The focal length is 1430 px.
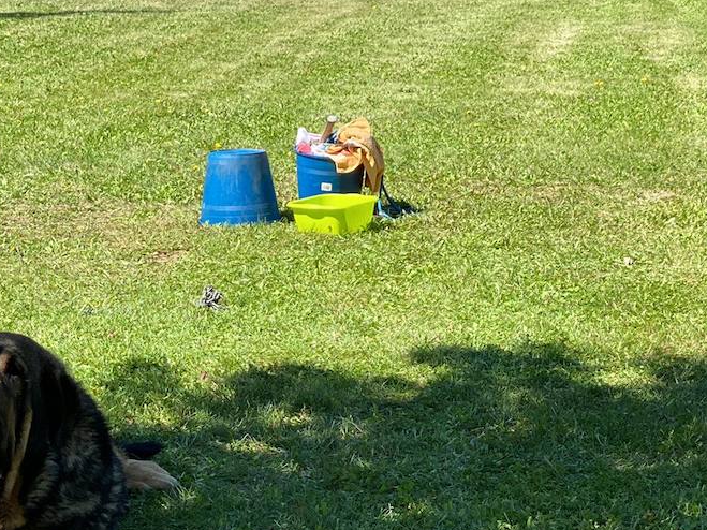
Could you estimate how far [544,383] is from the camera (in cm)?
719

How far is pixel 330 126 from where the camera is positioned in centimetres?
1101

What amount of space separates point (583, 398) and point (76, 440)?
9.31 feet

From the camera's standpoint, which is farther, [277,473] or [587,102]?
[587,102]

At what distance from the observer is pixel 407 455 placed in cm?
624

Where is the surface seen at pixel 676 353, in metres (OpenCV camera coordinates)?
(1.72, 0.47, 7.68)

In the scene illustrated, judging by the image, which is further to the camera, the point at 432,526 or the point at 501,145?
the point at 501,145

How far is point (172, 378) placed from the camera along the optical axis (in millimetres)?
7187

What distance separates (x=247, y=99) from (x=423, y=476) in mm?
10238

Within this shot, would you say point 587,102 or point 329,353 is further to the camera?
point 587,102

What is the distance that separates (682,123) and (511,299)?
6.44m

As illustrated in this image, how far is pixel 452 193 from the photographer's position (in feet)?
38.3

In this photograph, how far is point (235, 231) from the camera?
401 inches

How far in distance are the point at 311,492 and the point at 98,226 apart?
506 centimetres

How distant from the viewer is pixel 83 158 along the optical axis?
1274cm

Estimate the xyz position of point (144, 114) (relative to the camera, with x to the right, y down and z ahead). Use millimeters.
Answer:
(-2173, -1565, 14828)

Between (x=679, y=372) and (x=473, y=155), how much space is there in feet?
19.8

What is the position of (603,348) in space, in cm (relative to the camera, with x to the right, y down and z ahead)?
(134, 45, 775)

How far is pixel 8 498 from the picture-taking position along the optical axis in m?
4.74

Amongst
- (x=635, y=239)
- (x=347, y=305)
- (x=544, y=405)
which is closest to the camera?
(x=544, y=405)

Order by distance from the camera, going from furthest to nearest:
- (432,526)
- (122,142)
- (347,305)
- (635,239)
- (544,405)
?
1. (122,142)
2. (635,239)
3. (347,305)
4. (544,405)
5. (432,526)

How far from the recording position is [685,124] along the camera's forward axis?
14.4m

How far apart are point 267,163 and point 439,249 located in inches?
59.3
